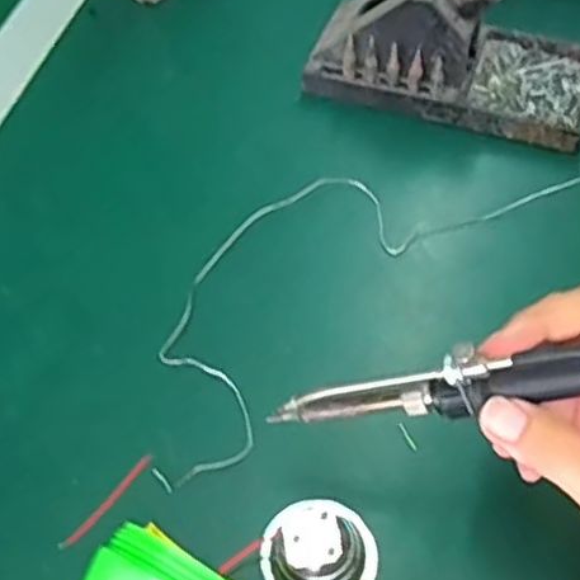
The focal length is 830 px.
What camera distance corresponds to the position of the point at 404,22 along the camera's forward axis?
1.437ft

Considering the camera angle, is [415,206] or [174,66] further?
[174,66]

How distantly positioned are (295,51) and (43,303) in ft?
0.75

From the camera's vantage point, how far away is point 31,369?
0.39 m

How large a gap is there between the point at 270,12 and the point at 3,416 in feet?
1.03

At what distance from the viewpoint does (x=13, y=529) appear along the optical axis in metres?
0.34

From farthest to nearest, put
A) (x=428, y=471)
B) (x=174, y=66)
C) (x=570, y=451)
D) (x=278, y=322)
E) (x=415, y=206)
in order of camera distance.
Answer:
1. (x=174, y=66)
2. (x=415, y=206)
3. (x=278, y=322)
4. (x=428, y=471)
5. (x=570, y=451)

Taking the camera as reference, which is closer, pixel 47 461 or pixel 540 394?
pixel 540 394

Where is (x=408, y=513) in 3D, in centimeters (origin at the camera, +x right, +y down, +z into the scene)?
(4.8, 9.1, 34.3)

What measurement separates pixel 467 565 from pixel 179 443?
0.425 ft

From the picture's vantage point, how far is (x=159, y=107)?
0.49 m

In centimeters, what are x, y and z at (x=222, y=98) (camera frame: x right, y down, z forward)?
(-4.0, -11.6, 49.9)

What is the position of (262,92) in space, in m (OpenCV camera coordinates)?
(-0.017, -0.120, 0.502)

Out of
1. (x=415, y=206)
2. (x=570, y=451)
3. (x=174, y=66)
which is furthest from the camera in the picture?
(x=174, y=66)

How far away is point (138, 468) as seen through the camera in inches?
14.19

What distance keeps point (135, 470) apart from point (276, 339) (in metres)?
0.09

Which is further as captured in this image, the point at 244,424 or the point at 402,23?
the point at 402,23

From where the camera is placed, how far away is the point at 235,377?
381 millimetres

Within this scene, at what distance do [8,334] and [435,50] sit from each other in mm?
264

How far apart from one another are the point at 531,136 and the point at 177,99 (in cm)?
20.7

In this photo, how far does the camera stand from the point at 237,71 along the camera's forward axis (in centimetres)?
51.4

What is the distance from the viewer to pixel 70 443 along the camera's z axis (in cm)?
36.6

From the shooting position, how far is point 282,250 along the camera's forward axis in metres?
0.42
